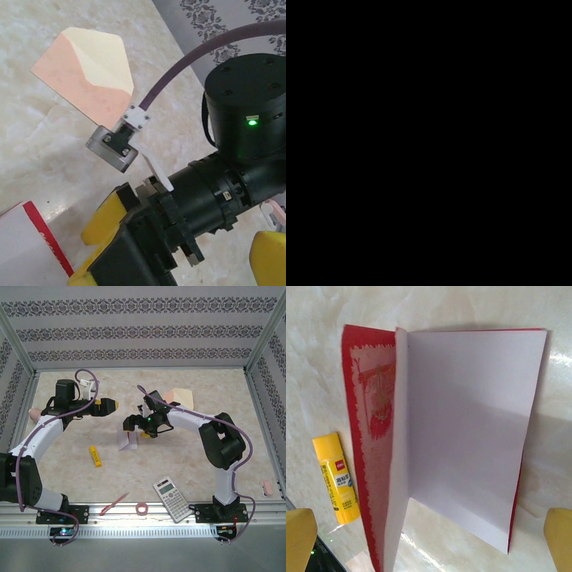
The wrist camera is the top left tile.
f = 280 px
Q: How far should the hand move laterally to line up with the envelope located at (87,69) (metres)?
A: left: 0.041 m
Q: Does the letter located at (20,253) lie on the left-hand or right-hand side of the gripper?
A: left
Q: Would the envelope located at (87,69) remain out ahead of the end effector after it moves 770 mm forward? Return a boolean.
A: false
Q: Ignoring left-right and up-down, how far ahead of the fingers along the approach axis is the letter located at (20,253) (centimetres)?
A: 12.7 cm
